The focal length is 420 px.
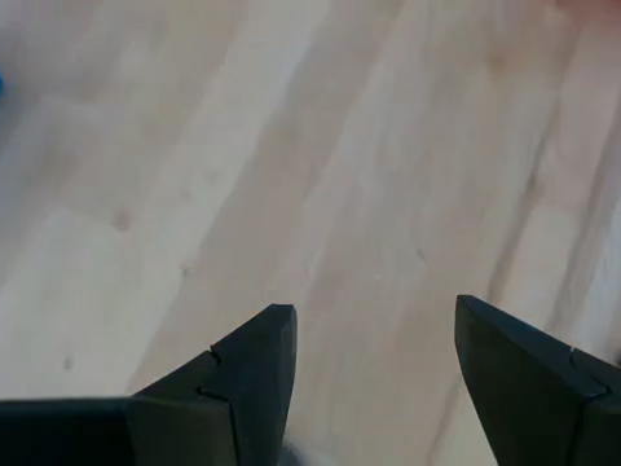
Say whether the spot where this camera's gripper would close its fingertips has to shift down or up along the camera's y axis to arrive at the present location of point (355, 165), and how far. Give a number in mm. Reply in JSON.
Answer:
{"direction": "up", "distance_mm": 67}

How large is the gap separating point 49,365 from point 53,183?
112 mm

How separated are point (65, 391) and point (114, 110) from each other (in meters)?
0.178

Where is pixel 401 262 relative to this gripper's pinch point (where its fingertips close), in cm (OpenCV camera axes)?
(4.5, -0.1, 17.2)

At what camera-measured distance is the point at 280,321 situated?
0.293 feet

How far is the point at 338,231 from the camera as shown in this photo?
281 millimetres

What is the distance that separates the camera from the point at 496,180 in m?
0.296

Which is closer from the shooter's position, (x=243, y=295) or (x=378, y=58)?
(x=243, y=295)

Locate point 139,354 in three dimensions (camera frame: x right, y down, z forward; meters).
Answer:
(-0.104, 0.074, 0.259)

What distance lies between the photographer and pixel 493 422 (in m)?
0.082

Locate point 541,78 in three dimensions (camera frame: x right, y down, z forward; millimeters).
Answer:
(179, -120, 314)

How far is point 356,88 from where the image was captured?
11.86 inches

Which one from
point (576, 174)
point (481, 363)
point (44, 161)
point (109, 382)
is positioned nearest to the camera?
point (481, 363)

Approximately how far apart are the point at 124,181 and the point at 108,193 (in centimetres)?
1.3

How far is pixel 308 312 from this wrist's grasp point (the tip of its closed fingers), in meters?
0.166

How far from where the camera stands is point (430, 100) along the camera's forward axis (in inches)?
11.96

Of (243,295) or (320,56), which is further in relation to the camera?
(320,56)

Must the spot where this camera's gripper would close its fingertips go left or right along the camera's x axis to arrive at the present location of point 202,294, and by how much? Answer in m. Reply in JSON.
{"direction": "left", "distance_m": 0.084}

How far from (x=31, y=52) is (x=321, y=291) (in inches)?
9.85

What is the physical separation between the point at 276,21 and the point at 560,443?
314 millimetres

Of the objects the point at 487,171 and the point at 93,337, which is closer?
the point at 93,337

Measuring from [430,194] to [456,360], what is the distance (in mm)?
114

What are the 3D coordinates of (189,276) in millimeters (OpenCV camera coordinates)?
(-76, 27, 269)

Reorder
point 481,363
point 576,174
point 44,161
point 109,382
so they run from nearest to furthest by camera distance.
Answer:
point 481,363 → point 109,382 → point 44,161 → point 576,174

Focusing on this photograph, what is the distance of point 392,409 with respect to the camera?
26.3cm

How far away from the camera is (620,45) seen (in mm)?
325

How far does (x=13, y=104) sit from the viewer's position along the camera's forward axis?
28.2 cm
